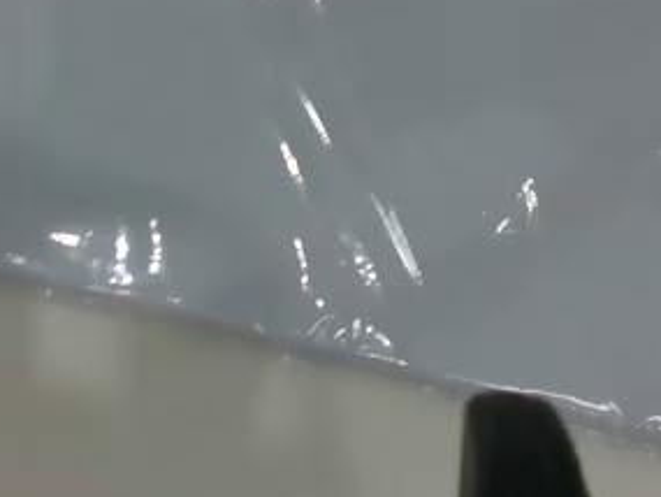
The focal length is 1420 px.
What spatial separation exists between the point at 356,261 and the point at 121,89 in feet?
0.219

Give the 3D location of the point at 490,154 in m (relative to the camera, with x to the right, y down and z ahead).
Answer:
(0.038, -0.022, 0.339)

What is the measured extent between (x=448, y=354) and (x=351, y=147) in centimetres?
5.4

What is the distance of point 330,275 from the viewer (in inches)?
12.84

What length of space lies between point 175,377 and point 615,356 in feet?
0.359

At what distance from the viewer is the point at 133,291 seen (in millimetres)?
312

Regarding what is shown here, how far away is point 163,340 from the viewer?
1.033 feet

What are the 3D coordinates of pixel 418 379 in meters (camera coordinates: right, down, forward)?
(0.020, 0.031, 0.334)

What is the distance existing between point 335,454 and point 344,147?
0.231ft

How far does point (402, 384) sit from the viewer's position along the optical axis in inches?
13.13

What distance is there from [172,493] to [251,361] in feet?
0.111

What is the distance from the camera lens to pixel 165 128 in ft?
1.029

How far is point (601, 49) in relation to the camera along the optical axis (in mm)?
348

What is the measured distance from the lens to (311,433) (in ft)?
1.071

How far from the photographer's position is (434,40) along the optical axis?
0.334 meters

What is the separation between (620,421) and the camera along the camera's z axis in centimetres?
35.2

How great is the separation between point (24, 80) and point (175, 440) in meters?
0.086

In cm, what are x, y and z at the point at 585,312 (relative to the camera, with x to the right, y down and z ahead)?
(6.2, 1.5, 34.8)
